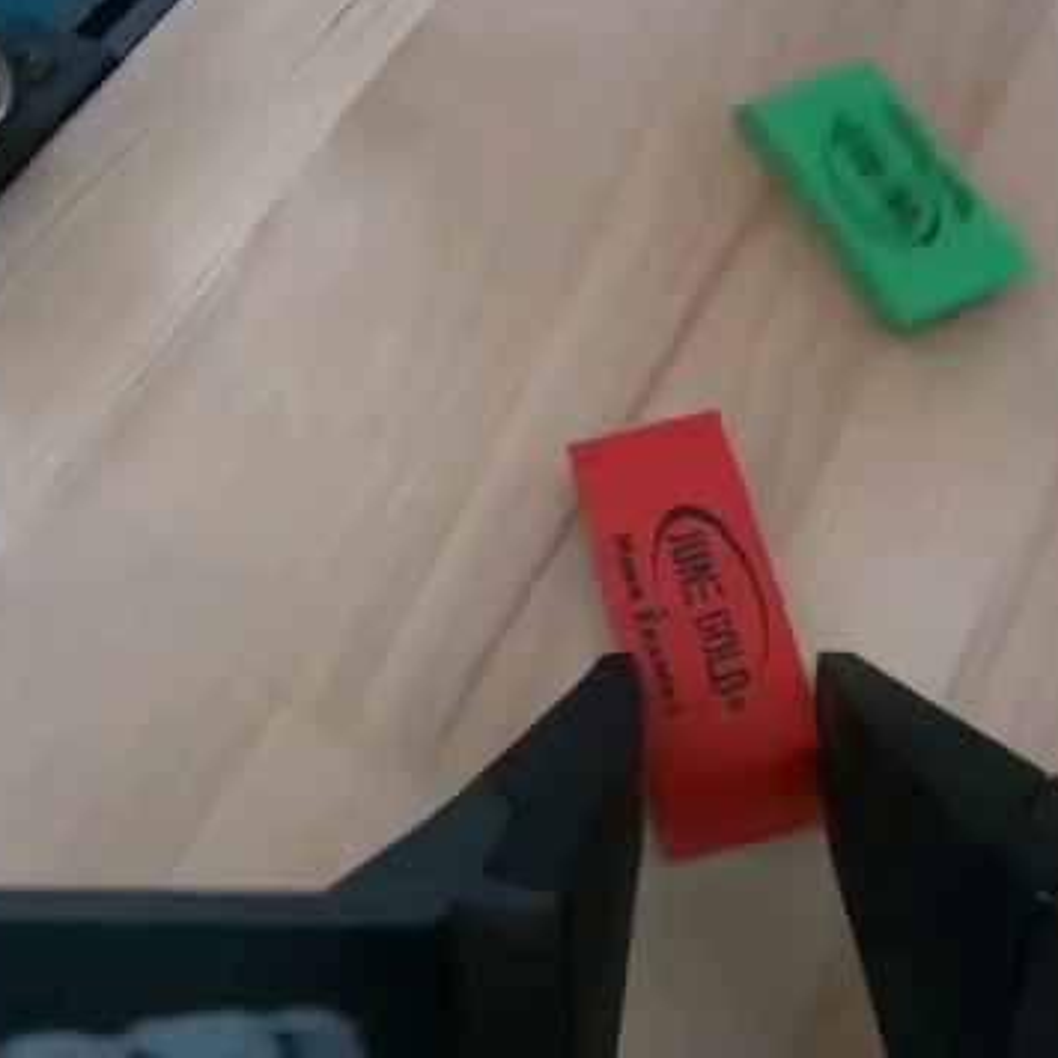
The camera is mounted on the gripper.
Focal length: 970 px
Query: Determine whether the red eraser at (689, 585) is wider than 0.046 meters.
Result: No
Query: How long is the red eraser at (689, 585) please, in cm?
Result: 5.0 centimeters
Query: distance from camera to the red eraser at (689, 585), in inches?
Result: 4.5 inches
